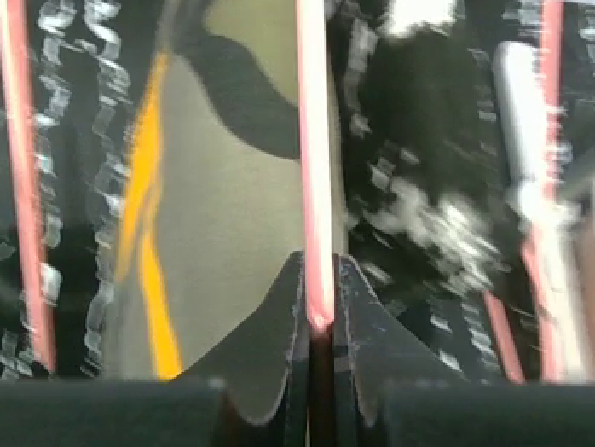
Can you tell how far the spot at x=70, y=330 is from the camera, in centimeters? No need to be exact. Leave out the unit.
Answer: 53
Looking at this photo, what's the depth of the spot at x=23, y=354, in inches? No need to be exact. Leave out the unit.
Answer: 21
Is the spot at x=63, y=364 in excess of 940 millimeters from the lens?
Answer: No.
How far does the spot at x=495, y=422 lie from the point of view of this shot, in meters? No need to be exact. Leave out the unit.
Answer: 0.03
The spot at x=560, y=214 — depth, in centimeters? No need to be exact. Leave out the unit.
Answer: 64
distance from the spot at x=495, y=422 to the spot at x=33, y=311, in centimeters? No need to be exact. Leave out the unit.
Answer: 54
